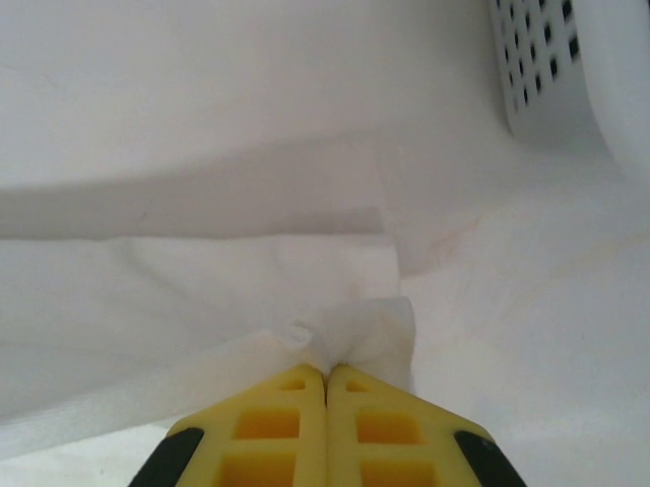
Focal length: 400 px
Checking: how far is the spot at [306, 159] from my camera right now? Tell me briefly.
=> It's about 177 mm away.
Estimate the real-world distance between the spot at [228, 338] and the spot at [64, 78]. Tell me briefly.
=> roughly 133 mm
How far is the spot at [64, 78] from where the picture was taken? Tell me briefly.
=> The depth is 171 mm.
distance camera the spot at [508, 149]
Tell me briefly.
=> Looks like 181 mm.
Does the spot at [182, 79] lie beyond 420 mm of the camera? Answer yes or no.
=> No.
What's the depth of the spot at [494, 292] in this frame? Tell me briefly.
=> Roughly 182 mm.
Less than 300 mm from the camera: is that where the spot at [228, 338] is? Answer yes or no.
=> Yes.
